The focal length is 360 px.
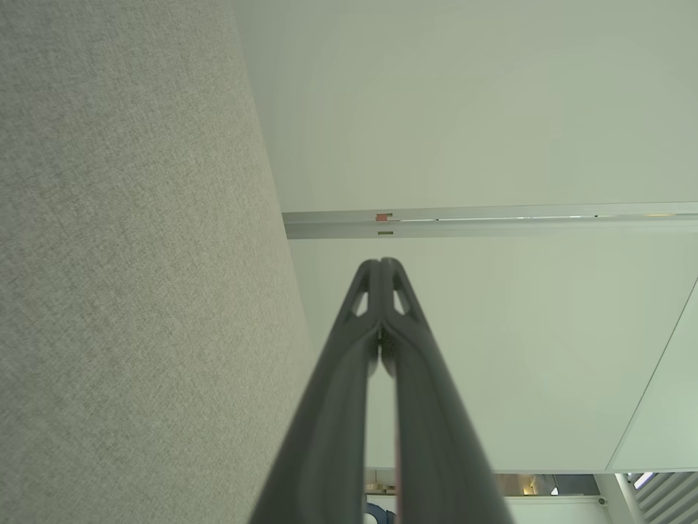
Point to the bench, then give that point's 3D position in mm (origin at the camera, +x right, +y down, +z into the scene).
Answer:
(81,255), at (-127, -3, 170)

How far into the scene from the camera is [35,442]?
15.2 cm

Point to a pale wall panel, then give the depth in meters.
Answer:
(515, 110), 0.601 meters

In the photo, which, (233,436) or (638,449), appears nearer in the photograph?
(233,436)

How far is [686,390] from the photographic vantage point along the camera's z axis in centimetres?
87.2

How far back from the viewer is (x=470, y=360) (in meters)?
0.942

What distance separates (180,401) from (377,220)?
0.580m

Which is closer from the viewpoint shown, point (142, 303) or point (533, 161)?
point (142, 303)

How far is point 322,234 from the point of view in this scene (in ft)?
2.643

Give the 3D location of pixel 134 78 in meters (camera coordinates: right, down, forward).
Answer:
(-0.123, -0.105, 0.200)

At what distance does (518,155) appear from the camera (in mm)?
642

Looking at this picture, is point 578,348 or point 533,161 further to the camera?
point 578,348

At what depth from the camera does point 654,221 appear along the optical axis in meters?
0.654

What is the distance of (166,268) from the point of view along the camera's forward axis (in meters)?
0.228

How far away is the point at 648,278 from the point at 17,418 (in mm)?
992

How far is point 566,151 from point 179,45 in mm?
646

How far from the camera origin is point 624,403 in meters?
0.979

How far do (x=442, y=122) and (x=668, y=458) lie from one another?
1278 mm

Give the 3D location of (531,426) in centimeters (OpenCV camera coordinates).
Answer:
(55.9, 50.3, 106.5)
